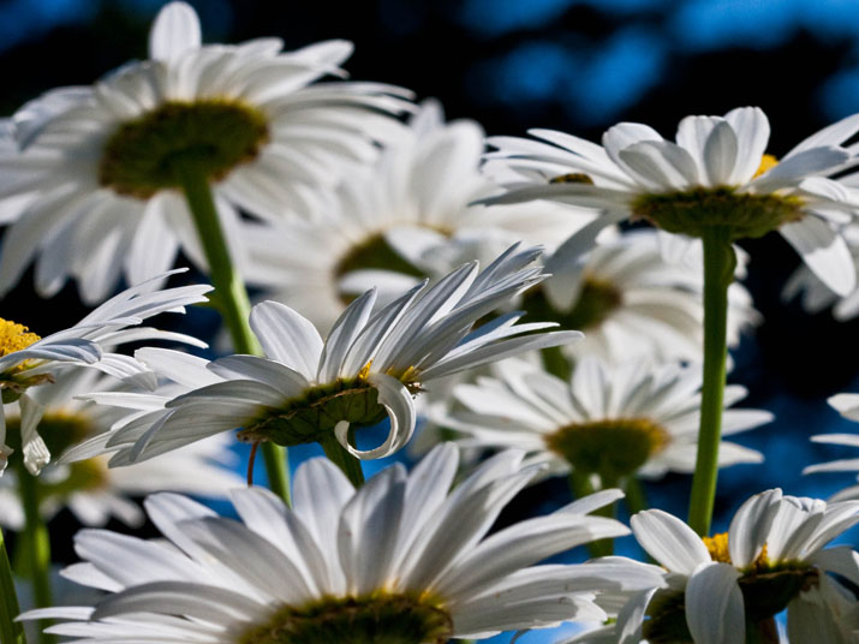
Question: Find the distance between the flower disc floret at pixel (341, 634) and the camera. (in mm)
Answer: About 290 millimeters

